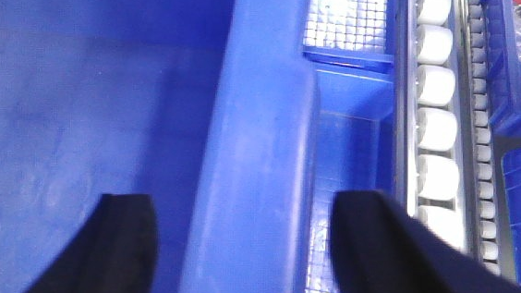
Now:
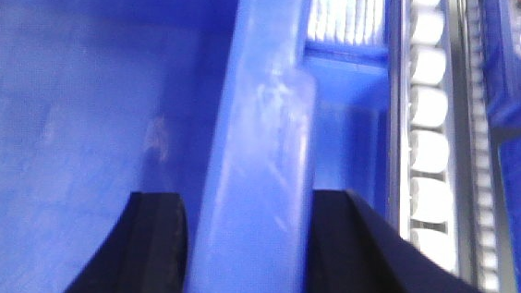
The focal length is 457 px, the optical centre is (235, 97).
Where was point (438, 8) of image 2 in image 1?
[446, 23]
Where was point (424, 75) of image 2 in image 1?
[429, 92]
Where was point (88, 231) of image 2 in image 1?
hidden
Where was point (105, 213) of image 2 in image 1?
hidden
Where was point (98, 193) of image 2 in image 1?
hidden
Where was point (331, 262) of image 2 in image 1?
on the gripper
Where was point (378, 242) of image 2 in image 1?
on the gripper
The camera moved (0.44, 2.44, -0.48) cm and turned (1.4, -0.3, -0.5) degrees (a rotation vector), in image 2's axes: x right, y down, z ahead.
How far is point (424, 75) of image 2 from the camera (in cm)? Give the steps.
In image 1: (429, 92)
Lens distortion: small
Without the rotation = (429, 92) rotated by (-1.4, 0.3, 0.5) degrees = (432, 105)
Parallax in y = 105 - 75 = 30 px
Pixels from centre = 105 - 97 = 8 px
Depth = (focal length * move down - pixels from centre * move ahead) / parallax = (457 * 2.44 - 8 * (-0.48)) / 30 = (1115.08 - (-3.84)) / 30 = 1118.92 / 30 = 37.3 cm
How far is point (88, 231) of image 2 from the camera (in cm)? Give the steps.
In image 1: hidden, so can't triangulate
Depth by eye ≈ 26.1 cm
